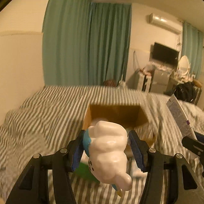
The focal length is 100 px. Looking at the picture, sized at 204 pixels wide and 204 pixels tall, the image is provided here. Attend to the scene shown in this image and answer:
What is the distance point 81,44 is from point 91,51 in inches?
18.35

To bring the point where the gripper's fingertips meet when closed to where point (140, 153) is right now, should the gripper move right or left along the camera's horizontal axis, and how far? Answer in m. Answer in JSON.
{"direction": "right", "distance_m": 0.027}

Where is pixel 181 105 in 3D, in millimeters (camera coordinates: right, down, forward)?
(642, 16, 584)

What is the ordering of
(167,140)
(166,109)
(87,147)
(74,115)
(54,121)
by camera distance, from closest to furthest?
(87,147) → (167,140) → (54,121) → (74,115) → (166,109)

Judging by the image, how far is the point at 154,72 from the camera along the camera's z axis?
5.639 feet

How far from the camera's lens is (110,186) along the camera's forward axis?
19.1 centimetres

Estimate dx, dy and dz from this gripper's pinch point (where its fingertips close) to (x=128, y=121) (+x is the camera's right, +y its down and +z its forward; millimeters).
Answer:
(112, 46, 295)

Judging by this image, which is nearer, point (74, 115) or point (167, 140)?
point (167, 140)

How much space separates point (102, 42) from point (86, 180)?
244.2 centimetres

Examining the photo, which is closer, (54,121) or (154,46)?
(54,121)

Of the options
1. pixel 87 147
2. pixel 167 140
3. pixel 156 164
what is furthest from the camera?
pixel 167 140

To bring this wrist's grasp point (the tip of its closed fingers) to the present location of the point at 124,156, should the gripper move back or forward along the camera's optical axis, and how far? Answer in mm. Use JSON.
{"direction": "back", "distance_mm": 48}

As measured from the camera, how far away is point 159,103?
21.76 inches

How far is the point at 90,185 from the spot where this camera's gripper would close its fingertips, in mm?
210

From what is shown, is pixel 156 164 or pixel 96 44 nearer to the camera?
pixel 156 164

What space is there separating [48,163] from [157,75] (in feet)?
6.99

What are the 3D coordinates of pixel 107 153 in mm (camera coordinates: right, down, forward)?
(4, 45, 77)

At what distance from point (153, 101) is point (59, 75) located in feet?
3.50

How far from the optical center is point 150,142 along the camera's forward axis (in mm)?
236

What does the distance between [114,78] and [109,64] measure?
381 millimetres

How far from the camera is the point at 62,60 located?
43.14 inches

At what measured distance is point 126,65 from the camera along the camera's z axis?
2127mm

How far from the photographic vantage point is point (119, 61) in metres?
2.18

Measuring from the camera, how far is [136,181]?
19.6cm

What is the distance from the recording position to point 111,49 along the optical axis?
206.8 centimetres

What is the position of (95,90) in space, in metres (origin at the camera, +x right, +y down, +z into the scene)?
(-0.046, -0.080, 0.690)

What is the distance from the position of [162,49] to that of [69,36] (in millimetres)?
1988
